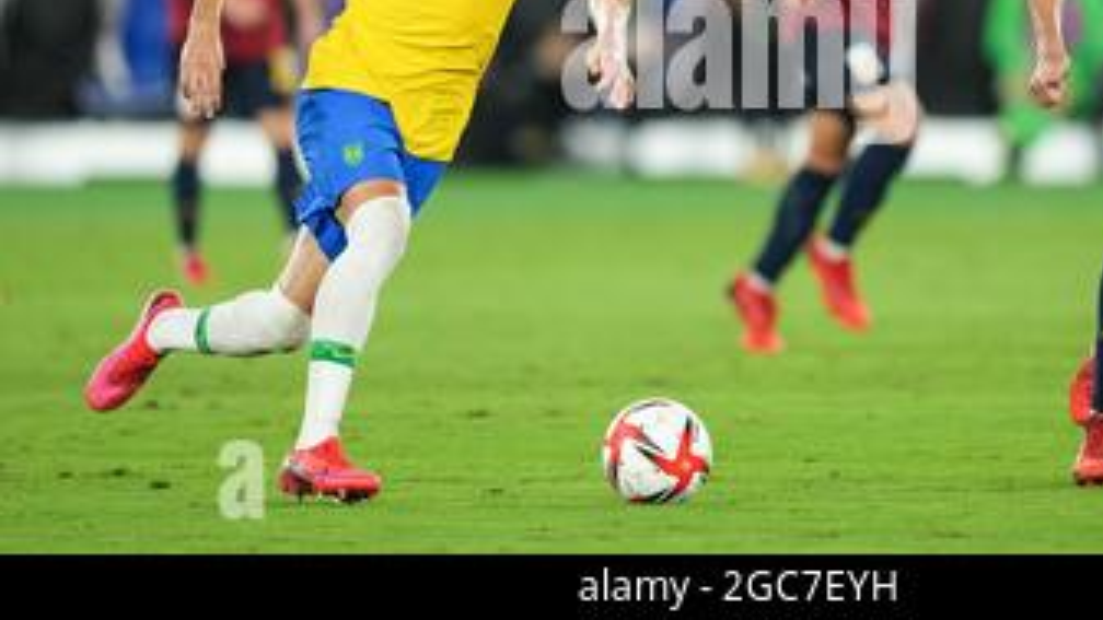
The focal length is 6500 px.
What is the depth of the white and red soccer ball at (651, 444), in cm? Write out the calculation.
Edges: (601, 453), (714, 453)
Physical size ≈ 30.4 cm
Apparent size = 714 − 601 = 113 px
Depth = focal length × physical size / apparent size = 6500 × 30.4 / 113 = 1748.7 cm
